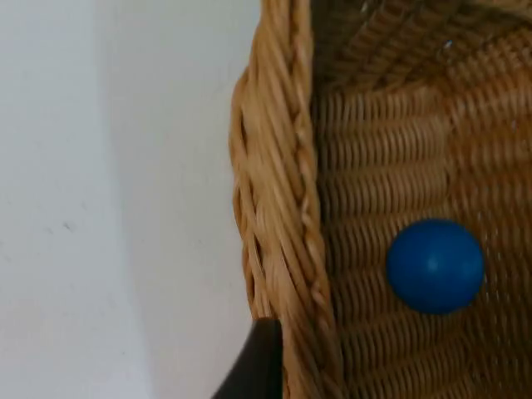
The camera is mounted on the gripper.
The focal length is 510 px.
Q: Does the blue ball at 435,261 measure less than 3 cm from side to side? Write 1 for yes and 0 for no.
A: 0
